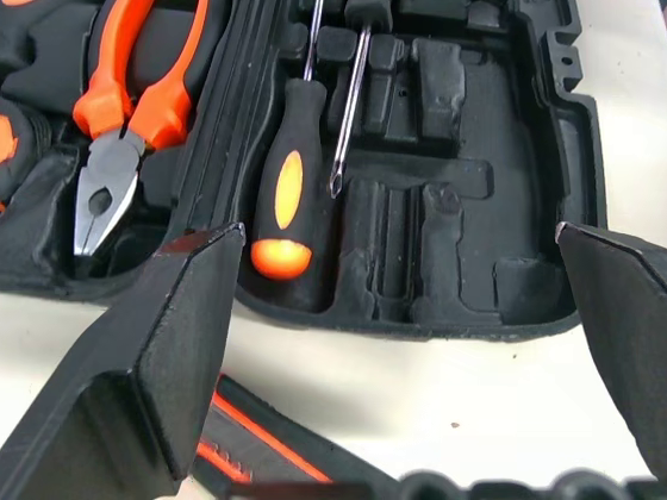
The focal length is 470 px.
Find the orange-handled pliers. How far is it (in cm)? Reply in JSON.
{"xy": [156, 125], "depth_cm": 17.5}
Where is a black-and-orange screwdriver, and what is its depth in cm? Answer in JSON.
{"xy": [284, 220], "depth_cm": 16.2}
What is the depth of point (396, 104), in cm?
20.1
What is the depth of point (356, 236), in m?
0.17
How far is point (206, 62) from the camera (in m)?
0.19
